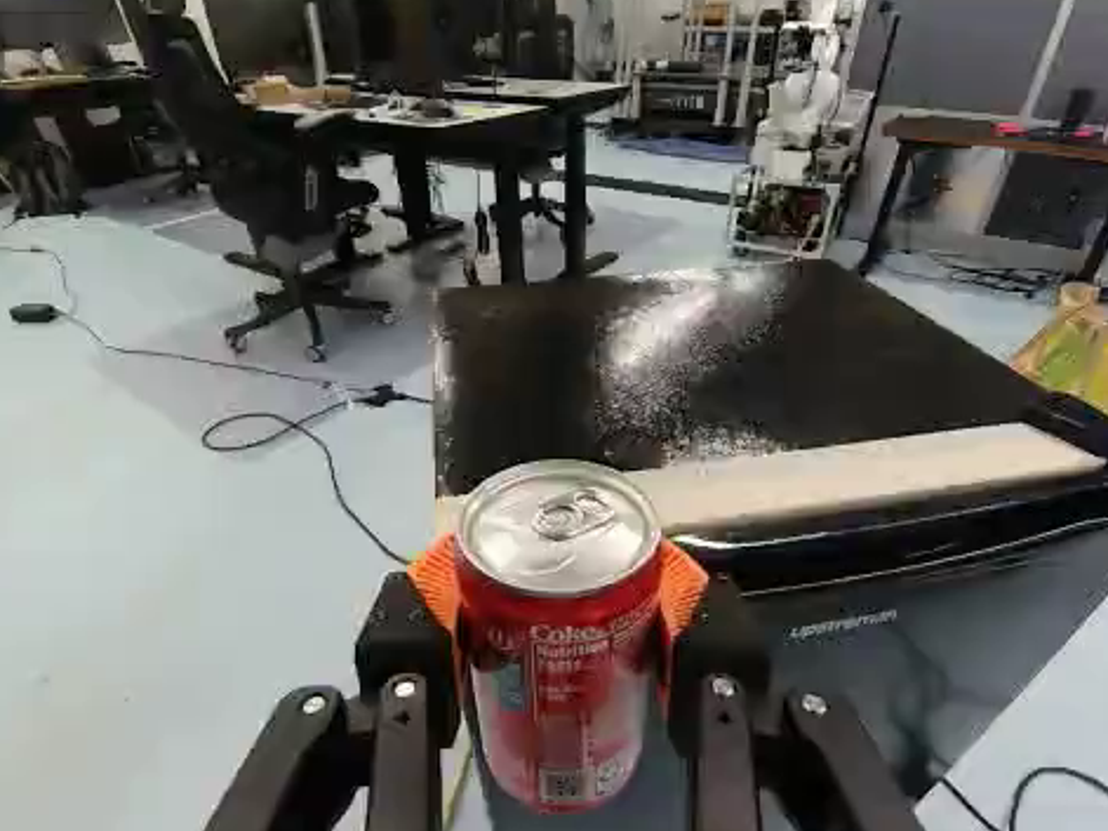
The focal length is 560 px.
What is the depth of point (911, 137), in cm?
237.2
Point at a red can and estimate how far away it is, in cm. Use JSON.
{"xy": [558, 686], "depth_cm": 15.3}
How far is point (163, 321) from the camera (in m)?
2.369
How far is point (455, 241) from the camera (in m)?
3.270
